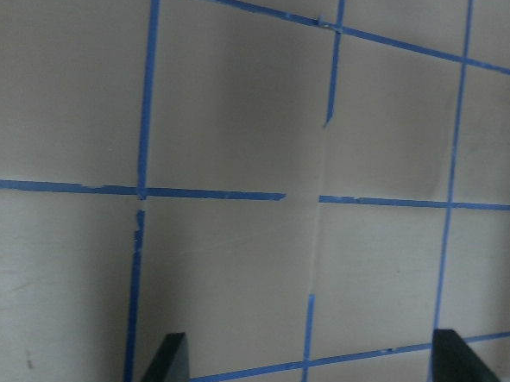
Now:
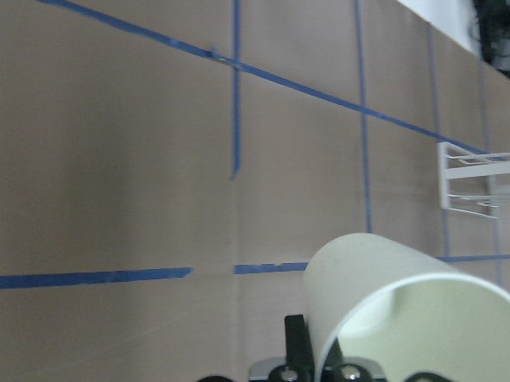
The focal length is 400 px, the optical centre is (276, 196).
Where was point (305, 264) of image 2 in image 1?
[382, 200]
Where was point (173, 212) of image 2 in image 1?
[273, 151]
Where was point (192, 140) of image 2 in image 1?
[292, 94]
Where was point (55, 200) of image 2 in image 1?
[194, 139]
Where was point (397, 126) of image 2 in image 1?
[503, 75]
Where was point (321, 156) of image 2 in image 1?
[410, 106]
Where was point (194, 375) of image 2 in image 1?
[282, 270]
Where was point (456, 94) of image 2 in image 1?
out of view
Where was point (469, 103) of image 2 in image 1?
out of view
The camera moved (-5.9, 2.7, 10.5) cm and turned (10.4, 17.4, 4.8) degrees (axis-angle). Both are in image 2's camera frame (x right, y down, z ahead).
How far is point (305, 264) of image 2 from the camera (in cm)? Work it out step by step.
In image 1: (382, 200)
Lens distortion: small
With the camera's turn undone = (382, 200) rotated by (-10.4, -17.4, -4.8) degrees = (262, 269)
Parallax in x = 262 - 305 = -43 px
Pixels from centre = 262 - 276 = -14 px
Depth = (focal length * move right - pixels from centre * move ahead) / parallax = (400 * (-5.9) - (-14) * 10.5) / (-43) = (-2360 - (-147)) / (-43) = -2213 / (-43) = 51.5 cm
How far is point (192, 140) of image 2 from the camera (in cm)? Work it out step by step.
In image 1: (292, 94)
Lens distortion: small
With the camera's turn undone = (292, 94) rotated by (-10.4, -17.4, -4.8) degrees = (163, 171)
Parallax in y = 171 - 140 = 31 px
Pixels from centre = 171 - 196 = -25 px
Depth = (focal length * move down - pixels from centre * move ahead) / parallax = (400 * 2.7 - (-25) * 10.5) / 31 = (1080 - (-262.5)) / 31 = 1342.5 / 31 = 43.3 cm
